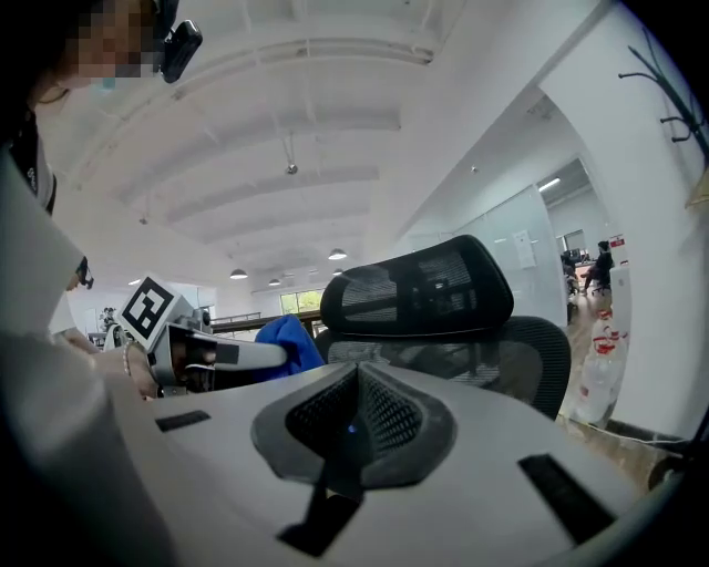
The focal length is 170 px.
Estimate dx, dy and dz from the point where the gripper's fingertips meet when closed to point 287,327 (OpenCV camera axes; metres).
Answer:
(-0.070, -0.004, 0.063)

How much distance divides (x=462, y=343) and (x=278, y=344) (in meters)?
0.262

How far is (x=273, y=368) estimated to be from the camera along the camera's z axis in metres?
0.156

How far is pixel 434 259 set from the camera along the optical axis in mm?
276

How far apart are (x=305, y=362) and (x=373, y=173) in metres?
3.949

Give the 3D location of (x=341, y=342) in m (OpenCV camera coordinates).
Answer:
(-0.041, 0.142, 0.378)

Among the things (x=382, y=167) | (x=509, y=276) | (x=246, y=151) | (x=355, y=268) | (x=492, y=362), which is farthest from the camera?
(x=382, y=167)

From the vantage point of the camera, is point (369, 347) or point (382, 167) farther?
point (382, 167)

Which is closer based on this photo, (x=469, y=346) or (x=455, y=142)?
(x=469, y=346)

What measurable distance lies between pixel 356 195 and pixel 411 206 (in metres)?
1.960

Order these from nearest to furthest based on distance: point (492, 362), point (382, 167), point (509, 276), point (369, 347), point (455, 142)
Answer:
point (492, 362), point (369, 347), point (455, 142), point (509, 276), point (382, 167)

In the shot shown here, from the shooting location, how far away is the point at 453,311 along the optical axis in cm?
23.1

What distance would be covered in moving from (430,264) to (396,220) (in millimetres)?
3022

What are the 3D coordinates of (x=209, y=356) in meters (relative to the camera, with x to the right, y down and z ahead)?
(-0.143, 0.071, 0.121)

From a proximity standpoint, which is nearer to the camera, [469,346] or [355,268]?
[469,346]

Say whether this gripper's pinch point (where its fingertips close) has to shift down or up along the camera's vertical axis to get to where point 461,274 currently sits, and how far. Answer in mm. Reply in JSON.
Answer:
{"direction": "up", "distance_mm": 65}

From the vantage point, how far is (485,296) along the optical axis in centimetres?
18.9

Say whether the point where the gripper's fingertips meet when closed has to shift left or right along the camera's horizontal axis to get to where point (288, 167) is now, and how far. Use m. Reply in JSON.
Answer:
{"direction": "left", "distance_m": 0.918}

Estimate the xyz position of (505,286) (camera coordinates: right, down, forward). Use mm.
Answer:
(176, 5, 164)

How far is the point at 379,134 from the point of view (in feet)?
7.453

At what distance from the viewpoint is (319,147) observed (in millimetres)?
2351

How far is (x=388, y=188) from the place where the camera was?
305.4cm

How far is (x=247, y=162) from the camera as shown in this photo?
2.235m

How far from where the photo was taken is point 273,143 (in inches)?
80.76

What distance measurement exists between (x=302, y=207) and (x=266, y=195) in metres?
0.931

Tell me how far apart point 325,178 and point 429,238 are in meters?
2.835

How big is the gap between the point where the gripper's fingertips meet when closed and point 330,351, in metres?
0.313
